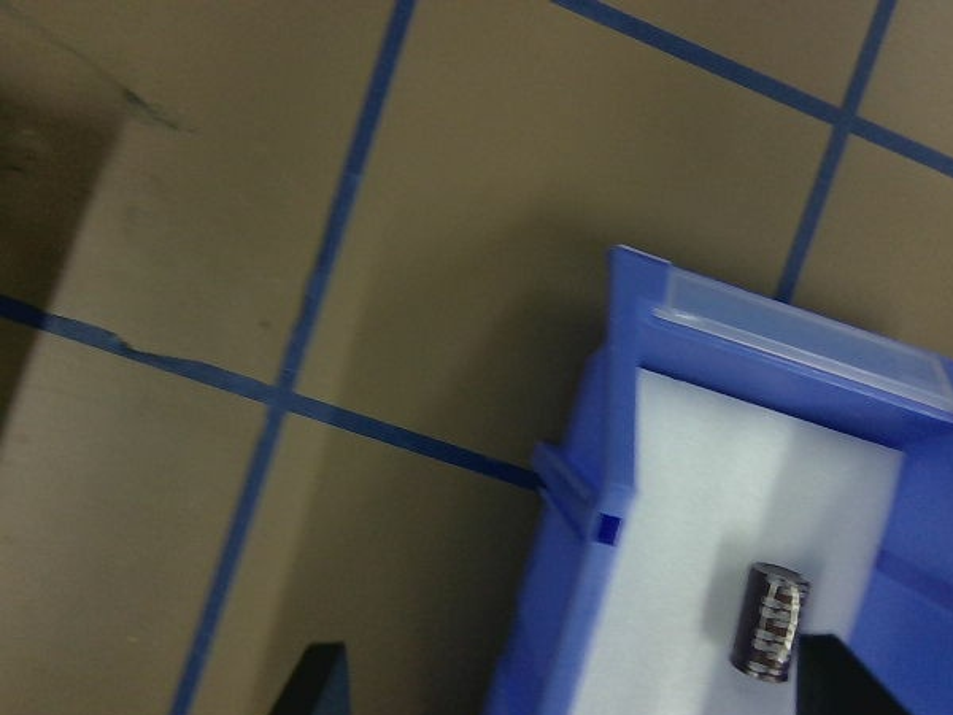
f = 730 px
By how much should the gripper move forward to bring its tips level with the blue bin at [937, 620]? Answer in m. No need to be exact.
I'd say 0.18 metres.
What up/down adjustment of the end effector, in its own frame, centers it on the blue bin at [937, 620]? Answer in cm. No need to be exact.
It's 7 centimetres down in the gripper's frame.
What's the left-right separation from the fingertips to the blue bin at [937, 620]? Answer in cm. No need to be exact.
Best guess: 19 centimetres right.
